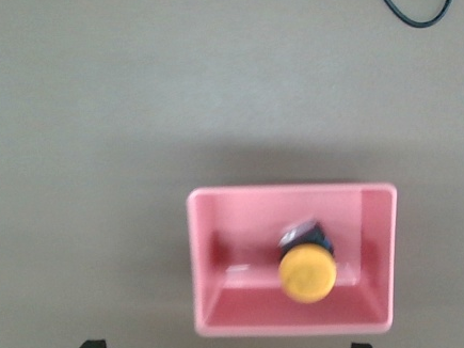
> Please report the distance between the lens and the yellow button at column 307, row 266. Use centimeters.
28.7
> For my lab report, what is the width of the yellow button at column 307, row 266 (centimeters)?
3.9
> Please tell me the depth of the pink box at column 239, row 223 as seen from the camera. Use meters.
0.365
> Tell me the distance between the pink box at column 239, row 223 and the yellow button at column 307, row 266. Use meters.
0.097
